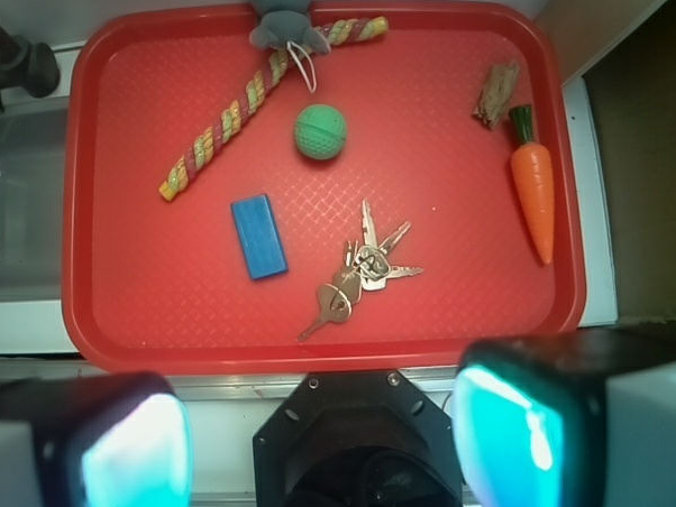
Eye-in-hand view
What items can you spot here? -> I can see a red tray with a twisted colorful stick, a gray plush-like toy, a green ball, a blue block, a bunch of keys, an orange carrot and a small tan-brown bundle.
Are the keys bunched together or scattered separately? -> The keys are bunched together, with some fanned out around a ring.
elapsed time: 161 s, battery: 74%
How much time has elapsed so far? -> So far, 161 seconds have elapsed.
Give the depth of the brown scrap located at x=498, y=93 relative to the camera. -> 31.6cm.
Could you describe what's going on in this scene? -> A camera looks down at a shallow tray holding an assortment of small objects spread well apart. Dark gripper parts with bright bluish-white glowing patches are visible along the bottom edge. Nothing is being held at the moment.
